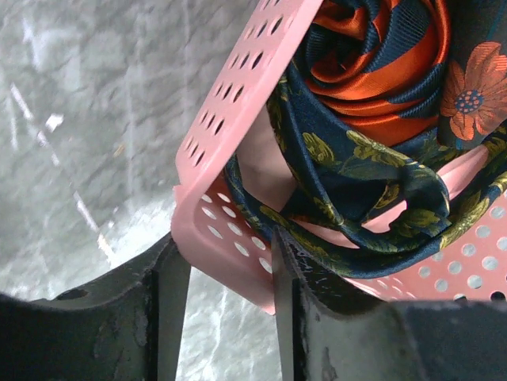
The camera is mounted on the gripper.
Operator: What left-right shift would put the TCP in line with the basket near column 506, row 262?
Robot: From here, 16.4 centimetres to the right.
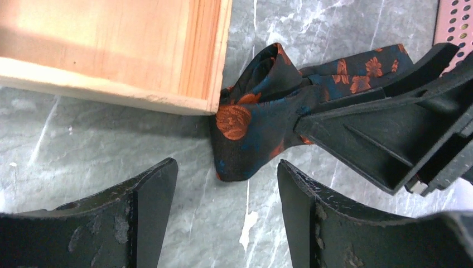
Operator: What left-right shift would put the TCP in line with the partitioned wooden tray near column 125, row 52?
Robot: From here, 6.0 centimetres to the left.
